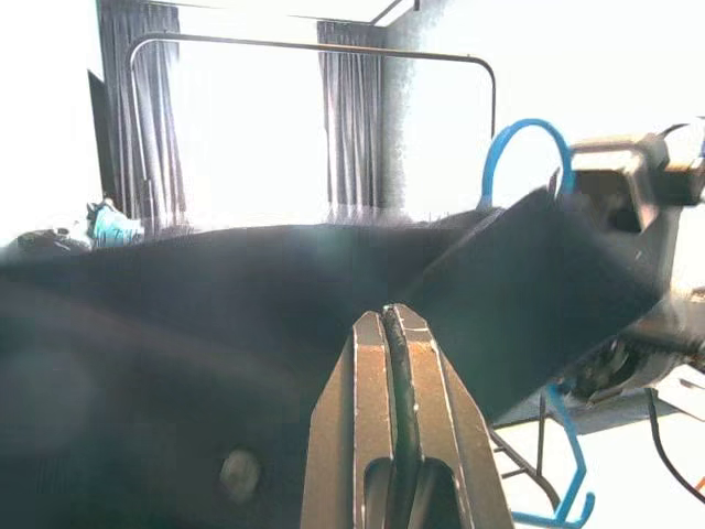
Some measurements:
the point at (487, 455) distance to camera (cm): 6
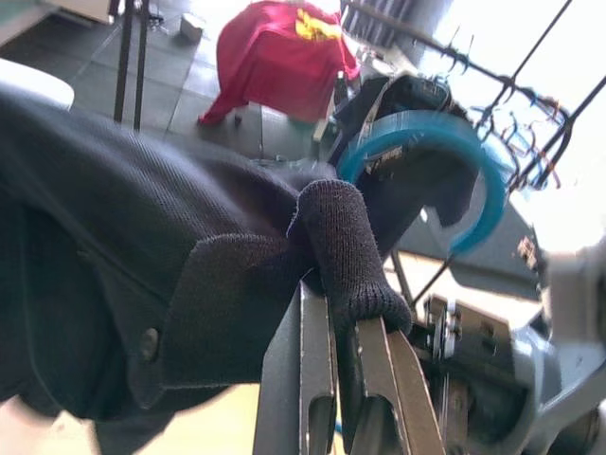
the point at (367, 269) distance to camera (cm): 8
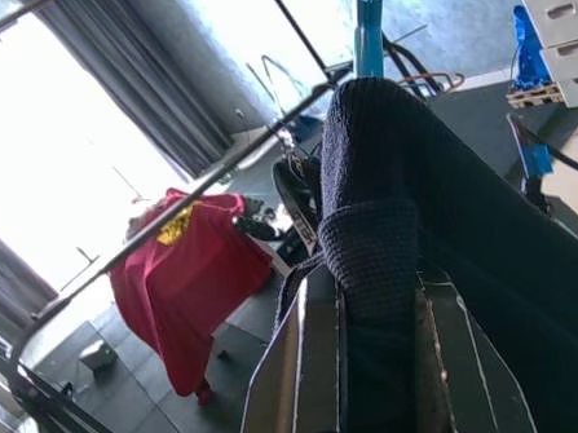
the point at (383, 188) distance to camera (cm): 9
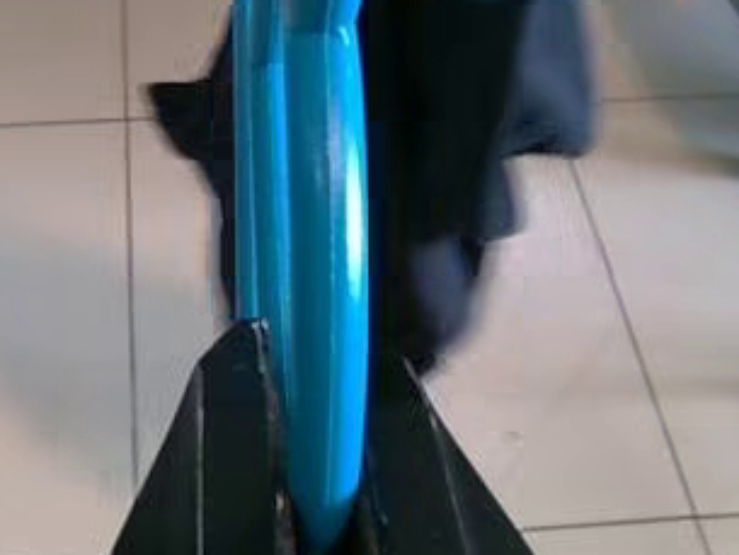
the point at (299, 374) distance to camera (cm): 7
